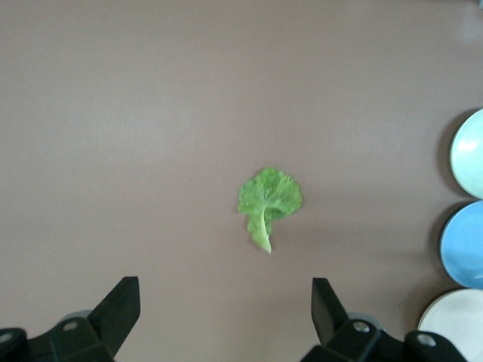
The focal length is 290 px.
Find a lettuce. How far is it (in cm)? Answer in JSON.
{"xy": [267, 202], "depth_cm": 60.4}
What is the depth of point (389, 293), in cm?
65.4
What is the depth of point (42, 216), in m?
0.60
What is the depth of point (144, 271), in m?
0.62
